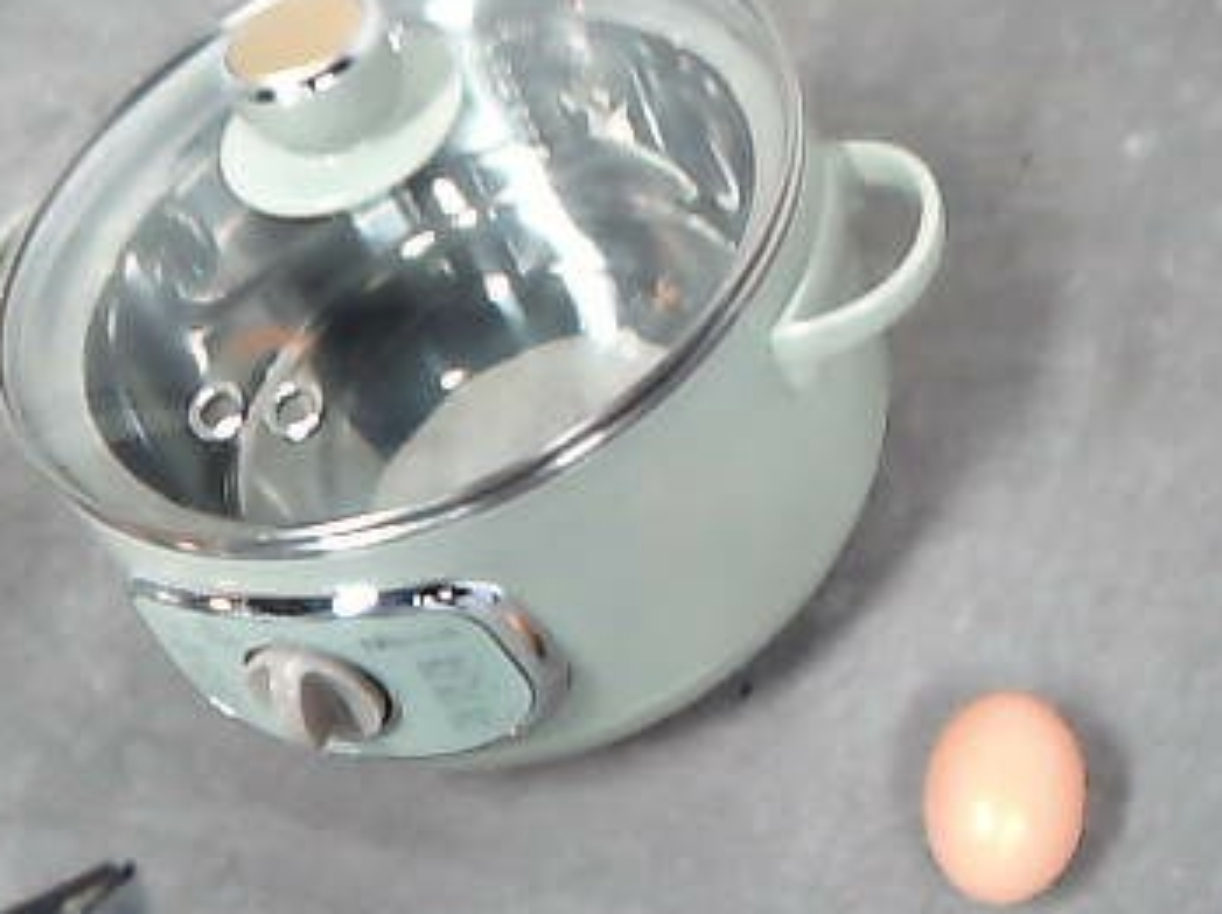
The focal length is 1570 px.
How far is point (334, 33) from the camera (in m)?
0.397
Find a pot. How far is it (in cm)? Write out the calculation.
Location: (628, 572)
Edge pixels: (169, 659), (776, 34)
Apparent size = √((776 - 169)² + (659 - 34)²) = 871 px
Physical size ≈ 24.0 cm
Distance = focal length · physical size / apparent size = 1570 · 24.0 / 871 = 43.3 cm
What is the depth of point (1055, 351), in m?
0.531
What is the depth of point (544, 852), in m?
0.477
